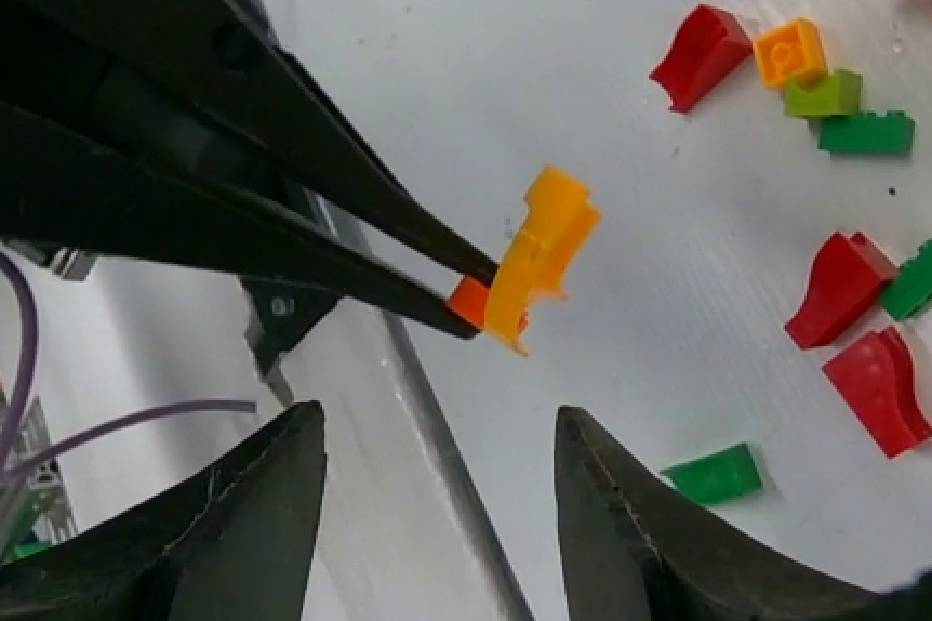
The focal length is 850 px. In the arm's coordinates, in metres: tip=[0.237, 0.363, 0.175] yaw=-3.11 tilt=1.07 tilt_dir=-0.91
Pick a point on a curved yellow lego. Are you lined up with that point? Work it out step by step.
Curved yellow lego: at (563, 215)
Spot straight below the gripper: (820, 350)
Gap right in the picture ≈ 0.013 m, after correcting for the viewing angle (in raw pixels, the point is left of the landing spot)
Gap up in the picture ≈ 0.036 m
Picture right, in the arm's axes = (cos(yaw), sin(yaw)) = (cos(-3.11), sin(-3.11)) = (-1.000, -0.032)
Picture up, in the arm's axes = (-sin(yaw), cos(yaw)) = (0.032, -1.000)
Move = gap right × picture right + gap up × picture up = 0.013 × (-1.000, -0.032) + 0.036 × (0.032, -1.000) = (-0.012, -0.036) m
Goal = tip + move = (0.237, 0.363) + (-0.012, -0.036) = (0.225, 0.327) m
Length of the move = √((-0.012)² + (-0.036)²) = 0.038 m
Lined up (within 0.02 m)? 0.038 ≥ 0.02, so no
